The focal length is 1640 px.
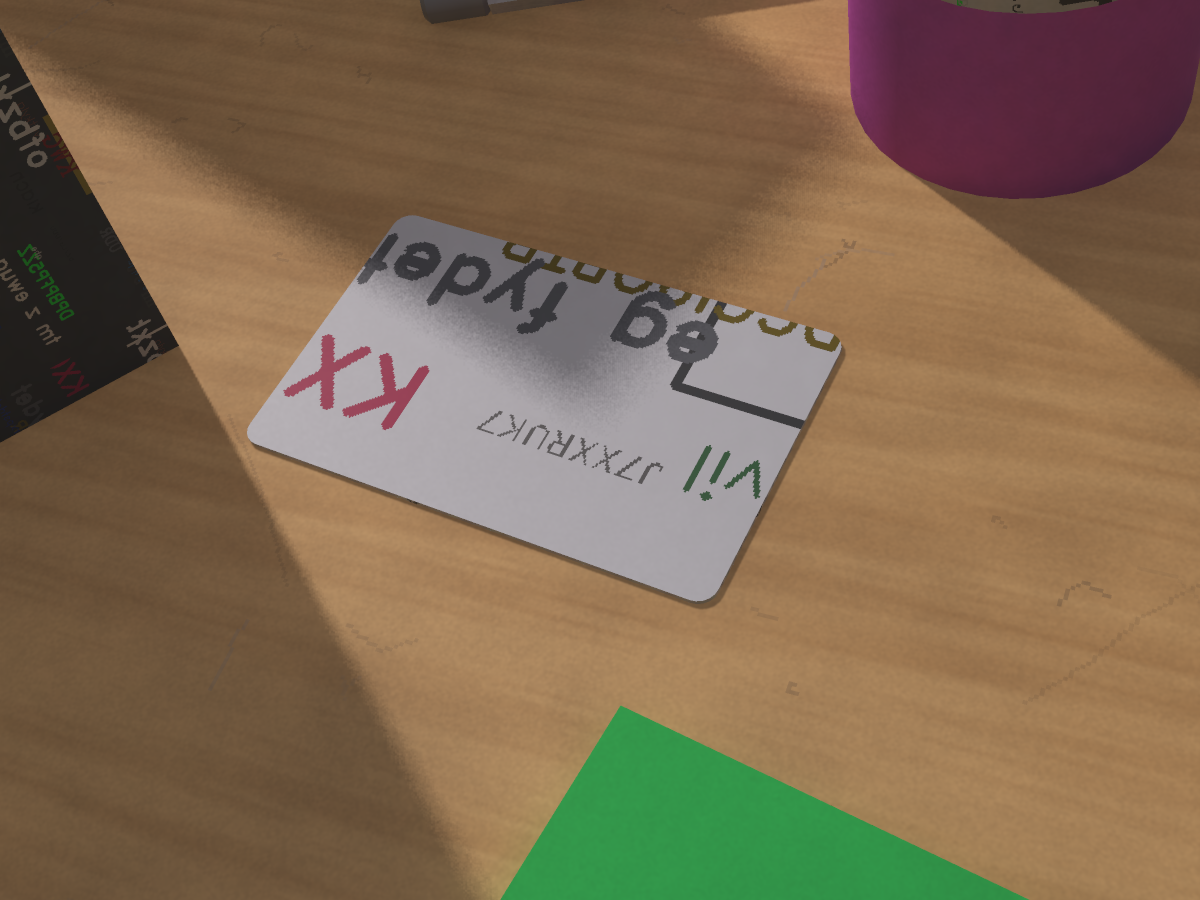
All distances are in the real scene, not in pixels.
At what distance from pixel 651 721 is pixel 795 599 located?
1.16 inches

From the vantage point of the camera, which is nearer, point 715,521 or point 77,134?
point 715,521

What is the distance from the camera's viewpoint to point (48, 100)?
13.06 inches

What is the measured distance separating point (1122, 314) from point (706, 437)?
69 millimetres

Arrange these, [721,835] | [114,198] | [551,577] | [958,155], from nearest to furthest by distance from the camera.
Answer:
[721,835], [551,577], [958,155], [114,198]

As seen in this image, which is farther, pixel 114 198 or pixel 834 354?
pixel 114 198

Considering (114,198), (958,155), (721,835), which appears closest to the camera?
(721,835)

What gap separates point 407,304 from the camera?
0.284 metres

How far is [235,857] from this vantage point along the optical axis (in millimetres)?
229

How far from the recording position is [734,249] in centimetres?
28.1

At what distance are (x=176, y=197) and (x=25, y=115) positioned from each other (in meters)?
0.069

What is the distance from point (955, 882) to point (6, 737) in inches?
5.52

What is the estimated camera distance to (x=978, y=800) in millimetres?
218

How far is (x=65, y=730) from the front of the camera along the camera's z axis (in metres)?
0.245

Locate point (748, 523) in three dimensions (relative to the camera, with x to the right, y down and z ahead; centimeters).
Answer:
(2.2, 1.1, 24.8)

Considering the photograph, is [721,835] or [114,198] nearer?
[721,835]

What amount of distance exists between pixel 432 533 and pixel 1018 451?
3.59 inches

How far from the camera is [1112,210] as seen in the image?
0.274m

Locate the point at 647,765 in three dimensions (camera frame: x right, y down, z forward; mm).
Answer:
(6, 43, 224)

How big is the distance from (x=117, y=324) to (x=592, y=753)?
0.372ft

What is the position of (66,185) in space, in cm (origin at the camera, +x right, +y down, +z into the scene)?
(-8.2, -4.1, 25.2)

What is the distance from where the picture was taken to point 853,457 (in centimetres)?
25.3

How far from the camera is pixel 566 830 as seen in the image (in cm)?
22.0
